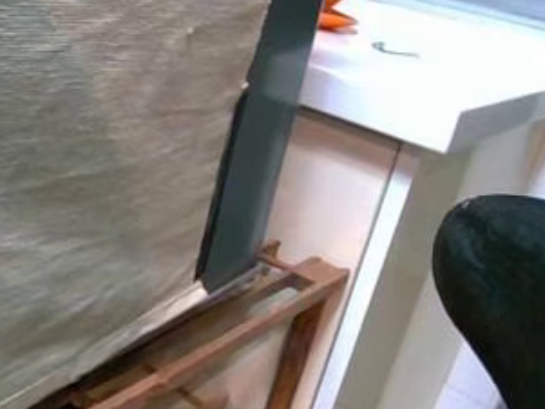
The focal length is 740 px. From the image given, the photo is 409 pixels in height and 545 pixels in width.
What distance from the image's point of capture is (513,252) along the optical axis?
91 millimetres

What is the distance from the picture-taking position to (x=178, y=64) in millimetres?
338

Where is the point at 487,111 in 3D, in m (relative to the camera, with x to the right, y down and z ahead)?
(0.174, -0.078, 0.634)

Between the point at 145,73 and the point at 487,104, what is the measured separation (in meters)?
0.39

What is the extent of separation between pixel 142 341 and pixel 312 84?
29.0 centimetres

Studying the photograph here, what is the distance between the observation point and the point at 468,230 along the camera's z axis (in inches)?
3.94

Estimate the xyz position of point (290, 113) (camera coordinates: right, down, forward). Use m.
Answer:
(0.010, -0.061, 0.492)

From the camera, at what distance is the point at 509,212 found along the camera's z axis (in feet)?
0.31

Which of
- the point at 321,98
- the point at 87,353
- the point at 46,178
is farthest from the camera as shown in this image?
the point at 321,98

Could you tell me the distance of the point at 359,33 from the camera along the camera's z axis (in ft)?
3.03

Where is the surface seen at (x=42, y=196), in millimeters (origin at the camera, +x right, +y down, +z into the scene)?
(-94, -3, 288)

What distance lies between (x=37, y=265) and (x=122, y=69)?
0.09 meters

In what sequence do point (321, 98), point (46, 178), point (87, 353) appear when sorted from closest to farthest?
point (46, 178), point (87, 353), point (321, 98)

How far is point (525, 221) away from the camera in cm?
9.2

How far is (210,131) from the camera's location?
1.290 ft

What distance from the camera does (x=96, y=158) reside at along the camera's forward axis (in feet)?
1.02

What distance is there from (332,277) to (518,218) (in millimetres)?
538

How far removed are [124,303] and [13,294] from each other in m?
0.09

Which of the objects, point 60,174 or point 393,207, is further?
point 393,207

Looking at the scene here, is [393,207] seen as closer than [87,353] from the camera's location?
No

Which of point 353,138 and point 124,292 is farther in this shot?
point 353,138

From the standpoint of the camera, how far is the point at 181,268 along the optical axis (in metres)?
0.42

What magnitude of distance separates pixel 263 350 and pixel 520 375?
601 millimetres
